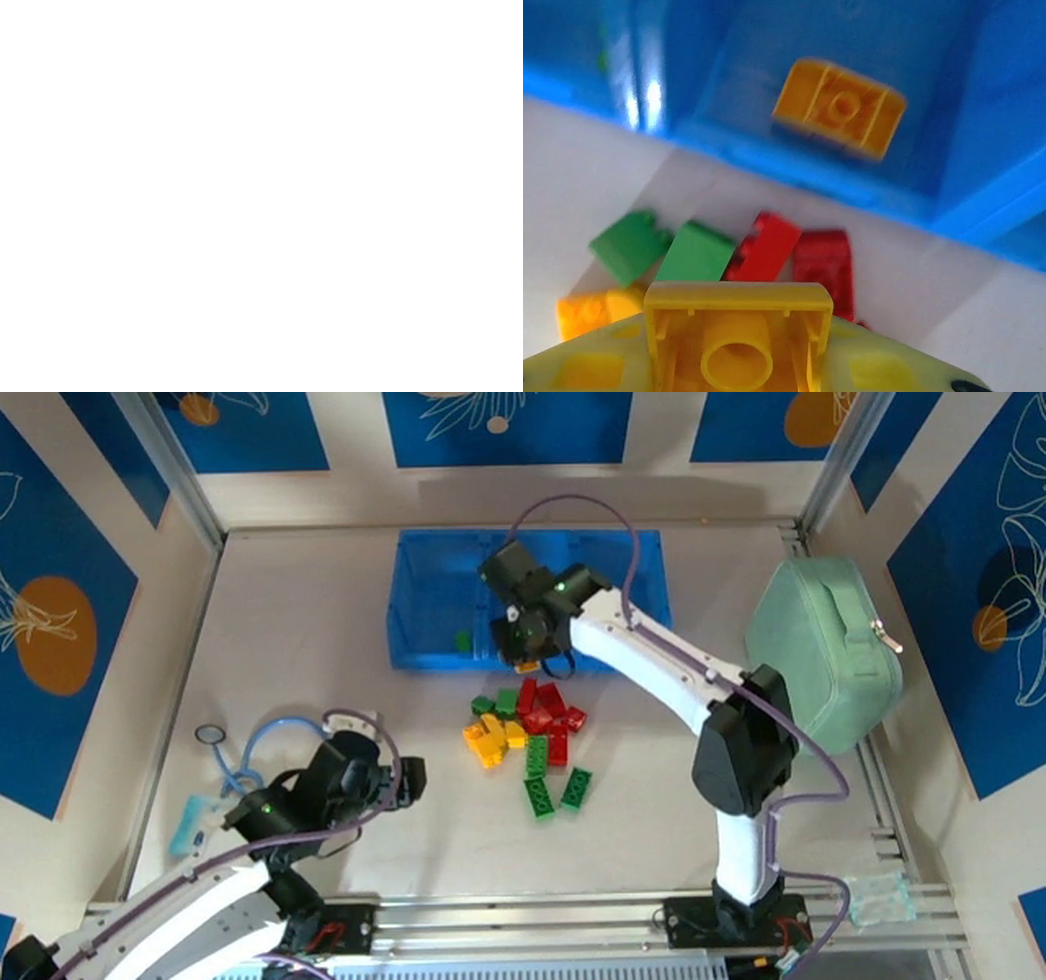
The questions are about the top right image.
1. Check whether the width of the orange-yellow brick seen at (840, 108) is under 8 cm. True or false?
True
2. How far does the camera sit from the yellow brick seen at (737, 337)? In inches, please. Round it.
3 in
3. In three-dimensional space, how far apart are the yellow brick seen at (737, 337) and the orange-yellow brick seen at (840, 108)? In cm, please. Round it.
16 cm
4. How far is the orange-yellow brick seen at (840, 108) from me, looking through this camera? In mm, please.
202 mm
